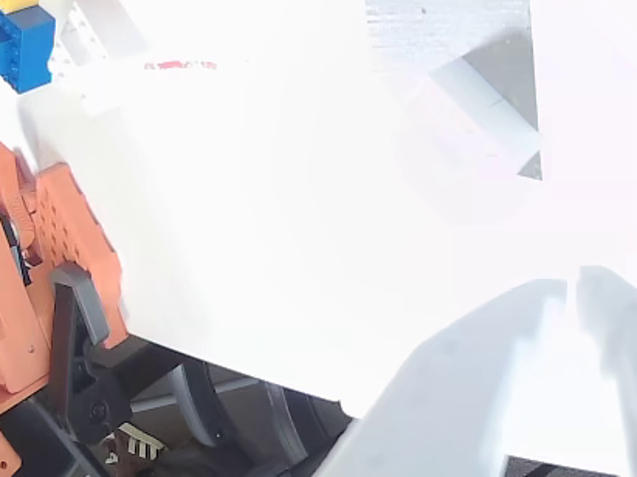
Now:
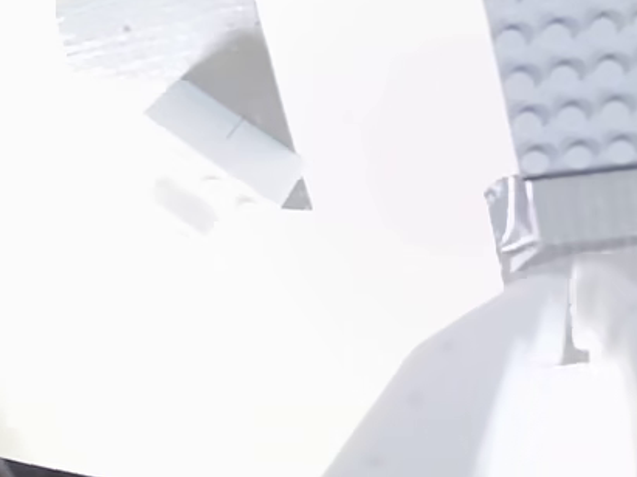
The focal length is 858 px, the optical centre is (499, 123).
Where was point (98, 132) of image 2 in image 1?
[381, 87]
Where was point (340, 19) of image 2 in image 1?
[590, 34]
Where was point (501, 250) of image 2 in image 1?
out of view
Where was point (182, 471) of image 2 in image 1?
[365, 395]
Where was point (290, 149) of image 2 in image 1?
[535, 128]
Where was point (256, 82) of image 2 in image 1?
[519, 71]
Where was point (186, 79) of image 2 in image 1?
[464, 58]
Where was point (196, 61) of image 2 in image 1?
[475, 46]
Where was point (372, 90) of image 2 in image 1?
[606, 93]
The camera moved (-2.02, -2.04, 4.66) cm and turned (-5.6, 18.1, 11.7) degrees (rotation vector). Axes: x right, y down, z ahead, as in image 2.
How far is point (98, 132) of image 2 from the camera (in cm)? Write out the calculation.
Match in image 1: (381, 87)
Lens distortion: too large to triangulate
Depth ≈ 17.1 cm
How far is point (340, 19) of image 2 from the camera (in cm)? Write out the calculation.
Match in image 1: (590, 34)
Lens distortion: small
Corrected for the turn = (590, 34) rotated by (5.6, -18.1, -11.7) degrees = (287, -44)
Shift in y = -44 − 19 = -63 px
Pixels from centre = -44 − 123 = -167 px
Depth = (focal length × move down − pixels from centre × move ahead) / shift = (858 × (-2.04) − (-167) × 4.66) / (-63) = (-1750.32 − (-778.22)) / (-63) = -972.1 / (-63) = 15.4 cm
